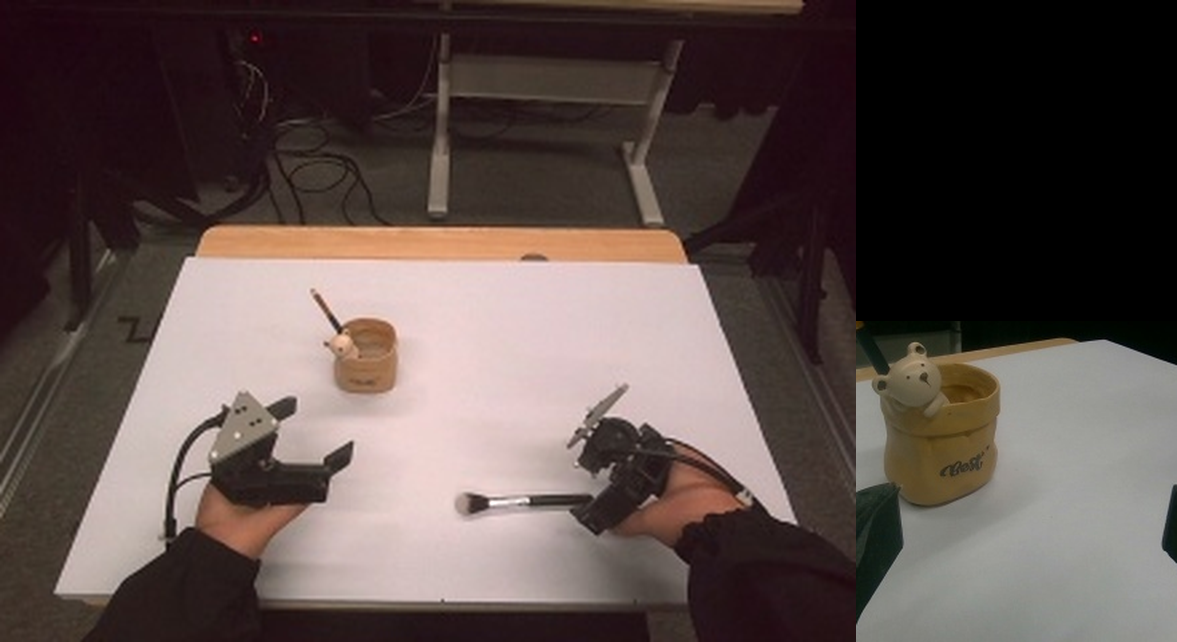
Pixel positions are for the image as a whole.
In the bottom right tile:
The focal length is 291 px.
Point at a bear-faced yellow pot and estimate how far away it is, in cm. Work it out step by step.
Position in the image: (942, 433)
Edge pixels: (885, 424), (995, 424)
Span in the image = 995 - 885 = 110 px
Real span ~ 7.1 cm
Distance = focal length * real span / span in the image = 291 * 7.1 / 110 = 18.8 cm
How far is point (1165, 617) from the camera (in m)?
0.162
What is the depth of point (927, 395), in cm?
15.2
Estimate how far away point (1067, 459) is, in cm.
27.0
